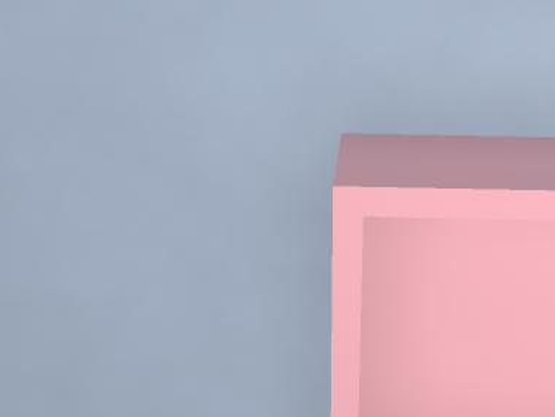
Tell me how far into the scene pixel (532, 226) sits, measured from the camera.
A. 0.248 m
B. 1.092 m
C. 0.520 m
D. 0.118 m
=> A.
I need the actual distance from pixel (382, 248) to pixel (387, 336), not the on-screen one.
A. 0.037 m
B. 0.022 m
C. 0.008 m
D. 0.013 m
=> A.
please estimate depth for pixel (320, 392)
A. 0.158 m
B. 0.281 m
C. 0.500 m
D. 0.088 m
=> B.
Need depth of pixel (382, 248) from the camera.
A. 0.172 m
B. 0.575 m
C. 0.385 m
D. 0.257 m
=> D.
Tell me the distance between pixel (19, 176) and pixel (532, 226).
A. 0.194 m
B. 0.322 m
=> A.
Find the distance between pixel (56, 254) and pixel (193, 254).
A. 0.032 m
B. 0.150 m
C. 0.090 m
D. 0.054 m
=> D.
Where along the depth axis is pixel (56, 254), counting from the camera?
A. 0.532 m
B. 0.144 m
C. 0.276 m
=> C.
